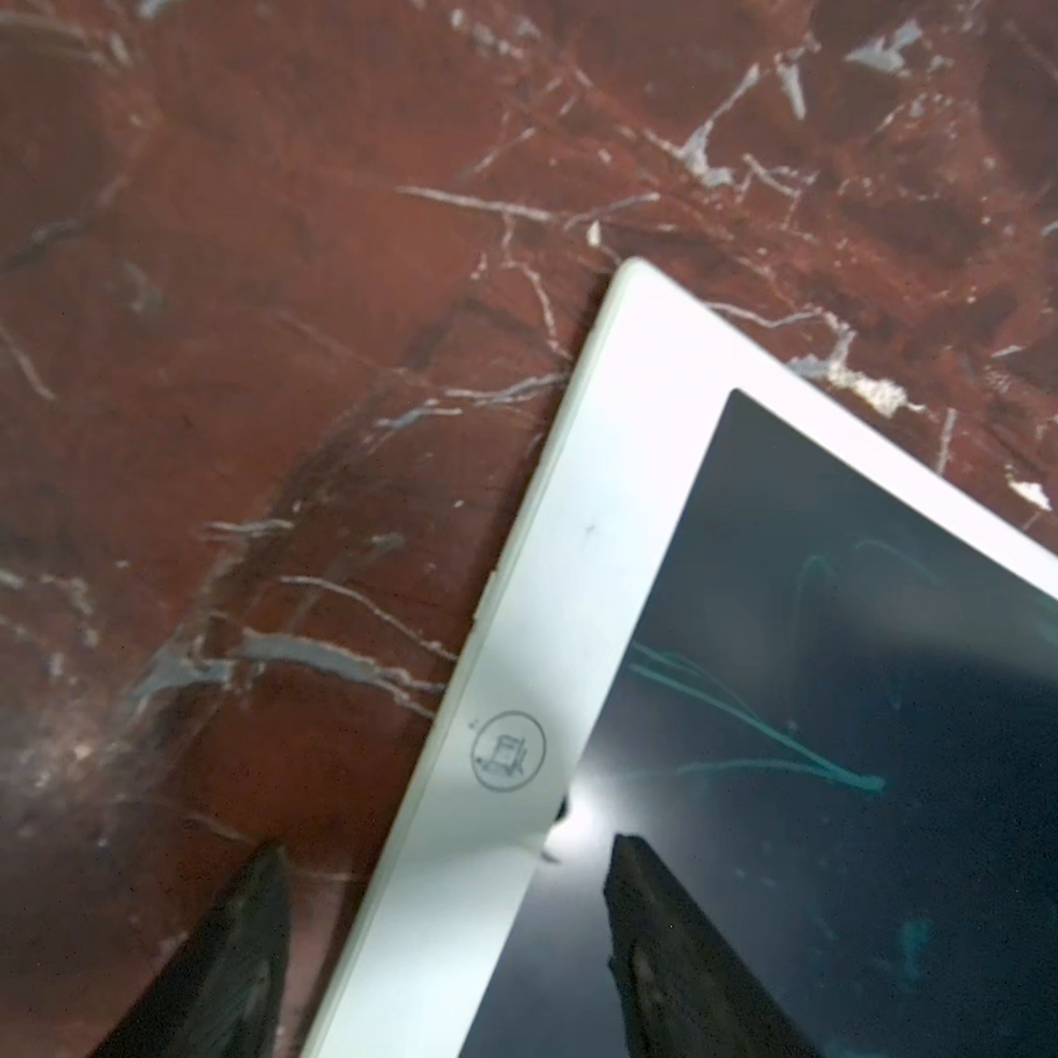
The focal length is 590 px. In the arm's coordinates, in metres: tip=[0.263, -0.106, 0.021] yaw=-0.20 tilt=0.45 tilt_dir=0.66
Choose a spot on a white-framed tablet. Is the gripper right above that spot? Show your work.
White-framed tablet: at (958, 791)
Spot straight below the gripper: (437, 835)
Offset right in the picture ≈ 0.123 m
Offset up in the picture ≈ -0.012 m (measured in the arm's xy plane; from this camera angle, the point appears above the landing spot)
Picture right, in the arm's axes = (cos(yaw), sin(yaw)) = (cos(-0.20), sin(-0.20)) = (0.980, -0.199)
Picture up, in the arm's axes = (-sin(yaw), cos(yaw)) = (0.199, 0.980)
Move = offset right × picture right + offset up × picture up = 0.123 × (0.980, -0.199) + (-0.012) × (0.199, 0.980) = (0.118, -0.036) m
Goal = tip + move = (0.263, -0.106) + (0.118, -0.036) = (0.381, -0.142) m
Distance to move = √(0.118² + (-0.036)²) = 0.123 m
Lined up (within 0.02 m)? 0.123 ≥ 0.02, so no
